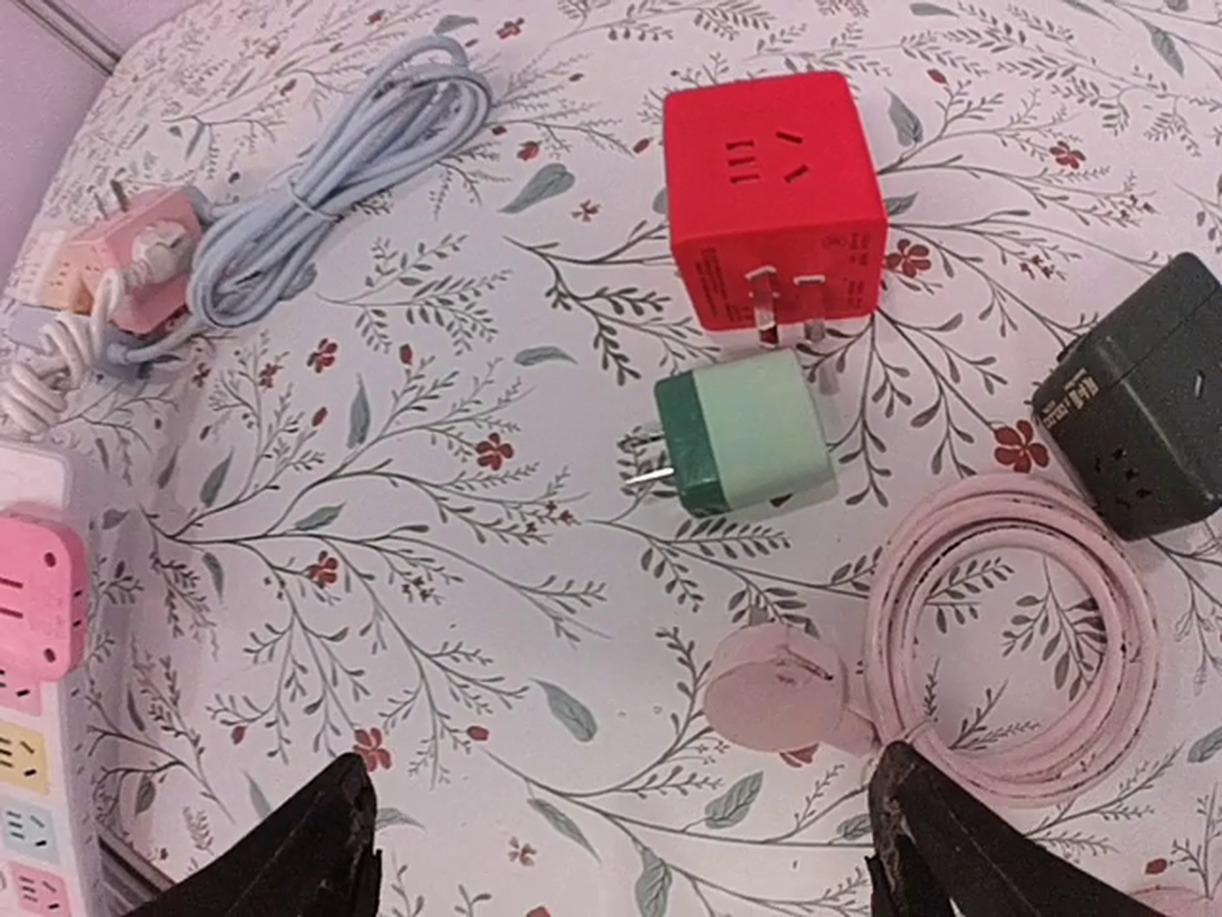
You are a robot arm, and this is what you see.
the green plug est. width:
44 millimeters
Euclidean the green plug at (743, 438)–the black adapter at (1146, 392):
111 millimeters
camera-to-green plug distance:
180 millimeters
